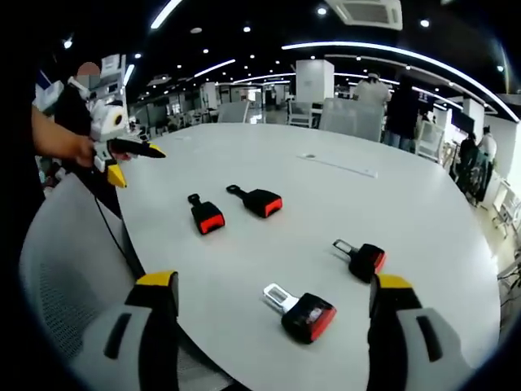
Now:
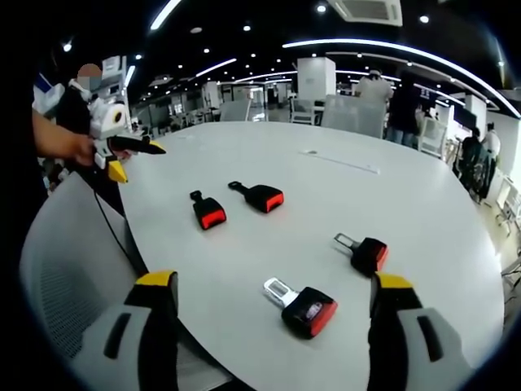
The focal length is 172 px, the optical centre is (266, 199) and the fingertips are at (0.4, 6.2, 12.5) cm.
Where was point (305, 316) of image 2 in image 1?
[304, 322]
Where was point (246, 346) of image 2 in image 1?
[246, 350]
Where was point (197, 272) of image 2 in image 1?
[195, 277]
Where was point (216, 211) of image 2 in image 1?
[215, 215]
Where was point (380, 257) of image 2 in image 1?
[378, 262]
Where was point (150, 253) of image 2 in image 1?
[148, 257]
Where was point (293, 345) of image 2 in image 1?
[292, 350]
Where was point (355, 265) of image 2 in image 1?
[353, 271]
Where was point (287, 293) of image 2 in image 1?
[287, 299]
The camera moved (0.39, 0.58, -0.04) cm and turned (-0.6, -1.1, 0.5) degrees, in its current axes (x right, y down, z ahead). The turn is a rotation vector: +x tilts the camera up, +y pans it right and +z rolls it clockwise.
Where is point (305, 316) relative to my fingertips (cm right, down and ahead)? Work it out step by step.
In image 1: (304, 322)
Lens distortion: too large to triangulate
Depth ≈ 13.8 cm
Right of the camera ≈ 3.8 cm
Down from the camera ≈ 11.6 cm
From the fingertips = (right, down, depth) − fingertips = (3.8, 11.6, 13.8) − (0.4, 6.2, 12.5) = (3.4, 5.4, 1.3) cm
Between the fingers? no
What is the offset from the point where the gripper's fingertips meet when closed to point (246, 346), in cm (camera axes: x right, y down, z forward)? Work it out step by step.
In image 1: (246, 350)
Lens distortion: too large to triangulate
Depth ≈ 13.2 cm
Right of the camera ≈ -2.2 cm
Down from the camera ≈ 15.7 cm
From the fingertips = (right, down, depth) − fingertips = (-2.2, 15.7, 13.2) − (0.4, 6.2, 12.5) = (-2.6, 9.5, 0.7) cm
Between the fingers? no
